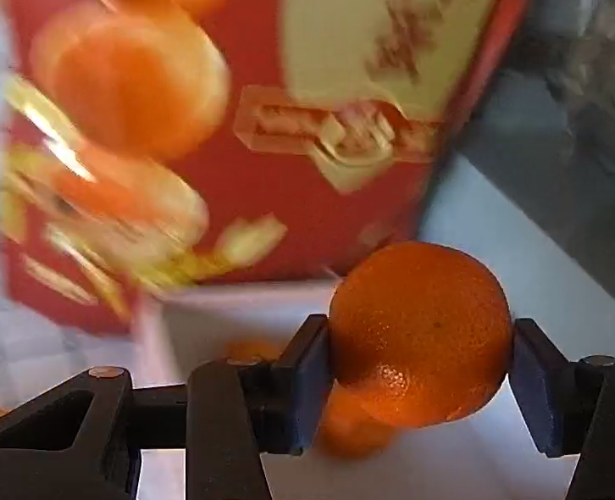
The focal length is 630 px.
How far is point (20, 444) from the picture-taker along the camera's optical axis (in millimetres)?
81

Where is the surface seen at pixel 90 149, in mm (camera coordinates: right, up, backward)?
(-105, 45, -288)

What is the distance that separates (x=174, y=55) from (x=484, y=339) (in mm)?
193

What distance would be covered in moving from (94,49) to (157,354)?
14.5 cm

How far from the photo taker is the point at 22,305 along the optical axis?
0.36 metres

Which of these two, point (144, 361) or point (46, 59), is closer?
point (46, 59)

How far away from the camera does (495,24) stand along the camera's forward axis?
1.043 ft

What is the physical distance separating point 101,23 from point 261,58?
0.07 m

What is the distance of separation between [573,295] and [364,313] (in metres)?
0.26

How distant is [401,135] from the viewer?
324 millimetres

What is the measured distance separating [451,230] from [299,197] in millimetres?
144

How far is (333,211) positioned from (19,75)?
0.587 ft

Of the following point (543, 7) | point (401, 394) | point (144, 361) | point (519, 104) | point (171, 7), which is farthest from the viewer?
point (519, 104)

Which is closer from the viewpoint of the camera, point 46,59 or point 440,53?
point 46,59

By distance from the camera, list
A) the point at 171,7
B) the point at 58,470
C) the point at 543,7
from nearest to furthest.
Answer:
the point at 58,470 < the point at 171,7 < the point at 543,7

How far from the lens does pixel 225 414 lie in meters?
0.09

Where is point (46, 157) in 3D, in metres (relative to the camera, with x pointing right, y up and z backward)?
(-0.132, 0.042, -0.296)

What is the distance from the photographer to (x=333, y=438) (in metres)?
0.33

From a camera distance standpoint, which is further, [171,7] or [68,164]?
[68,164]

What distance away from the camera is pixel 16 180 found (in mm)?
309

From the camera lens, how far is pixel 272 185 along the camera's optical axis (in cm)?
31.7

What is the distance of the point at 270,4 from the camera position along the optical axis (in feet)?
0.84

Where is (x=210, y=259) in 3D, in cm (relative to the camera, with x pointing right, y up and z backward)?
(-5.1, -0.6, -33.2)
